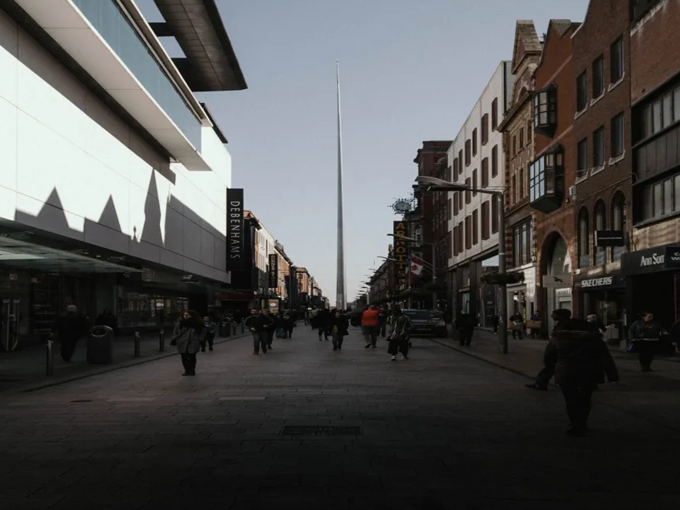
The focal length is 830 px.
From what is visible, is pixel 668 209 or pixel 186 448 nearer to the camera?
pixel 186 448

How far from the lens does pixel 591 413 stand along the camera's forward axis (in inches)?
455

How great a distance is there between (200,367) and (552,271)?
2068 cm

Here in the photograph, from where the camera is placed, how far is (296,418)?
10.8 m

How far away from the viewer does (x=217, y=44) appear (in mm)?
43244

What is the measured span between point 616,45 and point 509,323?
1871 centimetres

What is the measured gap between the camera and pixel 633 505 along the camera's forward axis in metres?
6.04

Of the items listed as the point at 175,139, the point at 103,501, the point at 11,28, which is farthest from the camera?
the point at 175,139

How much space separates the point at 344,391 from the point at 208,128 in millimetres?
40381

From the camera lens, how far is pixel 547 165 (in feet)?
114

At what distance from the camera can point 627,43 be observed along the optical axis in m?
26.8

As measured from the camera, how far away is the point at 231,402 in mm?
12664

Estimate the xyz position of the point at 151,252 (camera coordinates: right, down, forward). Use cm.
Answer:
(-926, -13, 4094)

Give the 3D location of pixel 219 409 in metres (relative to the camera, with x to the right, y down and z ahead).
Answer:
(-1.71, 2.19, 11.78)

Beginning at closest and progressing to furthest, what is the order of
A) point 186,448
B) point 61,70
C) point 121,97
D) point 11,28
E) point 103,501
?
point 103,501 < point 186,448 < point 11,28 < point 61,70 < point 121,97

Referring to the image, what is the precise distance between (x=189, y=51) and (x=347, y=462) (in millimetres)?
39116

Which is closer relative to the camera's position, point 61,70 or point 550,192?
point 61,70

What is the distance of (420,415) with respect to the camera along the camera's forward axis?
11106 millimetres

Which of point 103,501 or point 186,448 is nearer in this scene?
point 103,501

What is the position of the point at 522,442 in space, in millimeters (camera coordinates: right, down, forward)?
(1958, 2020, 8920)

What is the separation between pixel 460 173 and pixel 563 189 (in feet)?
87.9

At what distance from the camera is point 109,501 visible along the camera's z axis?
20.1 feet

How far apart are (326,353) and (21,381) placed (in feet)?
38.3
